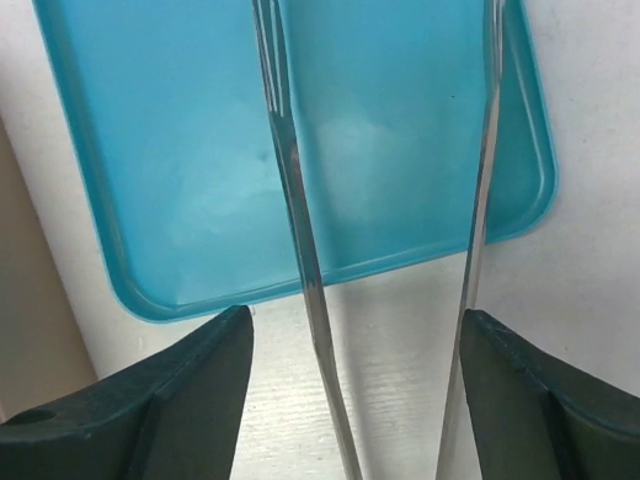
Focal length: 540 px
Which of the two, the surface at x=366, y=163 or the surface at x=523, y=438, is further from the camera?
surface at x=366, y=163
Which of the two, the surface at x=145, y=334 or the surface at x=569, y=304, is further from the camera?
surface at x=145, y=334
How far back from the lens is the surface at x=222, y=261 (centimetres)? Just the number.
23.0
Find the real distance, not the image one, between the surface at x=238, y=73 and the surface at x=523, y=438. Measure in centimetres. Just the number.
18.4
How far does the surface at x=238, y=73 lie from the point of view of this shot (centimetres)? Just the number.
22.4
Guess how far the surface at x=335, y=288 is from the lens. Measure in centimetres. Just the number.
22.0
